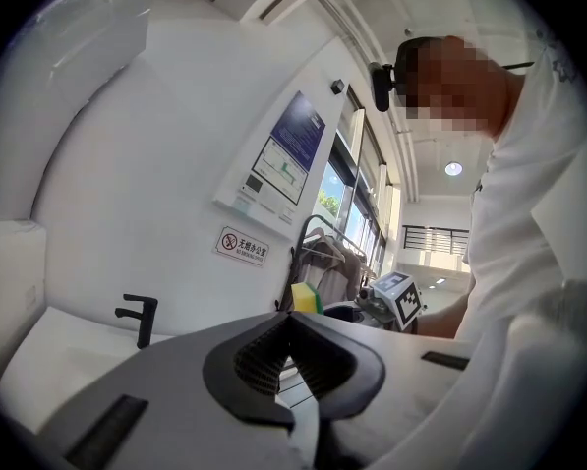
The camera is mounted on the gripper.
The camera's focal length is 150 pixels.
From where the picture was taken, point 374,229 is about 2765mm away.
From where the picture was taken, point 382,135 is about 2782mm away.
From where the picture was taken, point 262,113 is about 595mm away.
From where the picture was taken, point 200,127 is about 429mm away.
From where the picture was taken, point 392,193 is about 3965mm away.
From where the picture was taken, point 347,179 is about 1894mm away.
